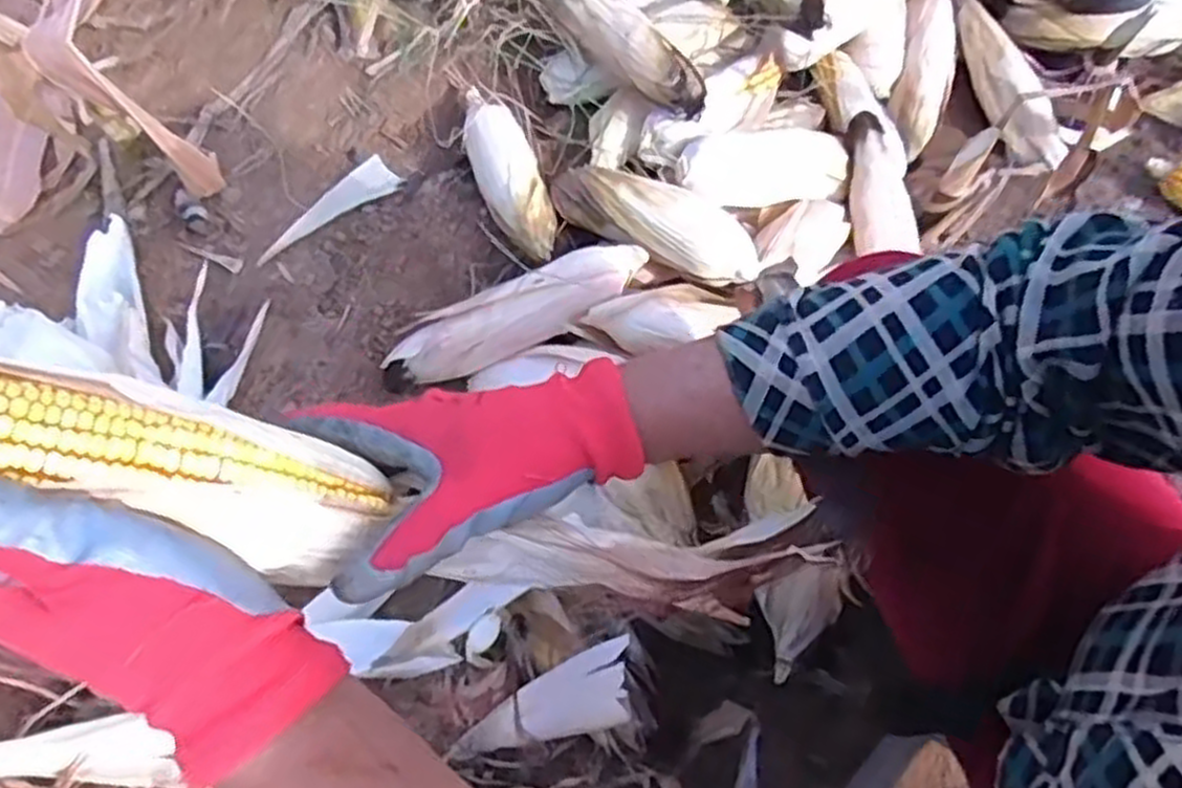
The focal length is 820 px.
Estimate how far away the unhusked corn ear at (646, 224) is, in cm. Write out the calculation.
Edge pixels: (558, 175), (760, 270)
Real size ≈ 21.5 cm
Apparent size = sqrt((760 - 558)^2 + (270 - 175)^2) = 223 px
Depth = focal length * real size / apparent size = 820 * 21.5 / 223 = 79.1 cm
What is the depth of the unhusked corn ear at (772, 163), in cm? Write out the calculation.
Edge pixels: (676, 173), (848, 164)
Real size ≈ 17.6 cm
Apparent size = sqrt((848 - 676)^2 + (173 - 164)^2) = 172 px
Depth = focal length * real size / apparent size = 820 * 17.6 / 172 = 83.9 cm
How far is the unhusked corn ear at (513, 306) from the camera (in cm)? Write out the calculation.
Edge pixels: (385, 372), (648, 259)
Real size ≈ 26.4 cm
Apparent size = sqrt((648 - 385)^2 + (372 - 259)^2) = 286 px
Depth = focal length * real size / apparent size = 820 * 26.4 / 286 = 75.7 cm
